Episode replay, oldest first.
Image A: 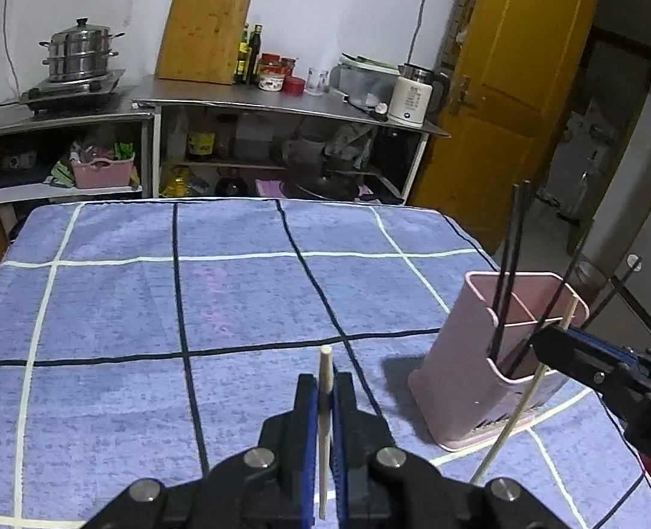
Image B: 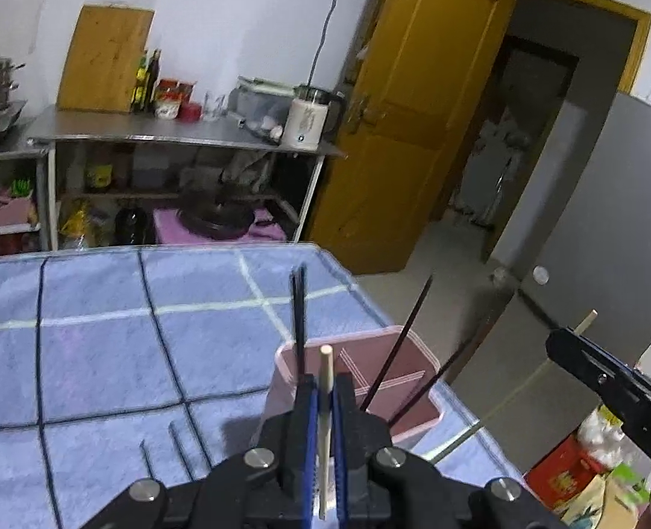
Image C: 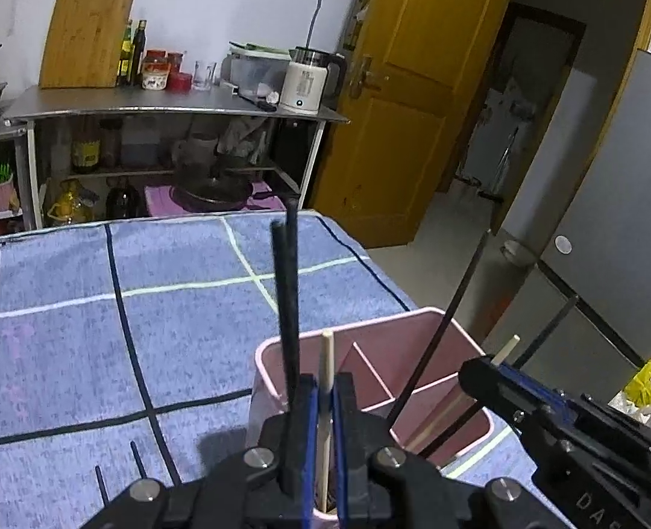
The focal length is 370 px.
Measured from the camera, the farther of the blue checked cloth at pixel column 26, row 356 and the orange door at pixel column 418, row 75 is the orange door.
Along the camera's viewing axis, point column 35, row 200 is 89.1 cm out.
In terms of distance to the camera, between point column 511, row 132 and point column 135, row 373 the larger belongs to point column 511, row 132.
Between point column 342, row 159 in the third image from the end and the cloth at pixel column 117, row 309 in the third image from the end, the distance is 143.5 cm.
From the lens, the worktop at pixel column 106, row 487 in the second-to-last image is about 24.8 cm away.
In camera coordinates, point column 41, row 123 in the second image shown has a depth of 92.1 cm.
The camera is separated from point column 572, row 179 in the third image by 226.0 cm.
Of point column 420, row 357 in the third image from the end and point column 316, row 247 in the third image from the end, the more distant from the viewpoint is point column 316, row 247 in the third image from the end.
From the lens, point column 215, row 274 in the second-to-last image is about 56.6 cm away.
